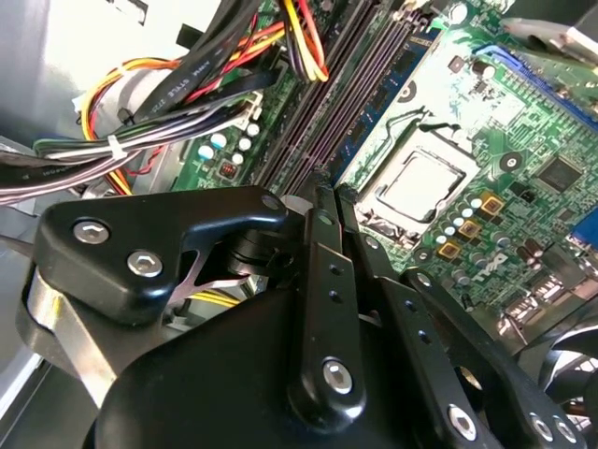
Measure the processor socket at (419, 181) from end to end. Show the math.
Real size ~ 5.6 cm
Edge pixels: (387, 224), (450, 141)
Size in the image = sqrt((450 - 387)**2 + (224 - 141)**2) = 104 px
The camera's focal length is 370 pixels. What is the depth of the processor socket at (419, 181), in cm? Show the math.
Depth = focal length * real size / size in the image = 370 * 5.6 / 104 = 19.9 cm
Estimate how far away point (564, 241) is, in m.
0.229
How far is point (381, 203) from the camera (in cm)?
20.9
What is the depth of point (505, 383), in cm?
8.7
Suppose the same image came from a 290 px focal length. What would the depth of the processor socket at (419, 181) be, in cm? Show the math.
Depth = focal length * real size / size in the image = 290 * 5.6 / 104 = 15.6 cm
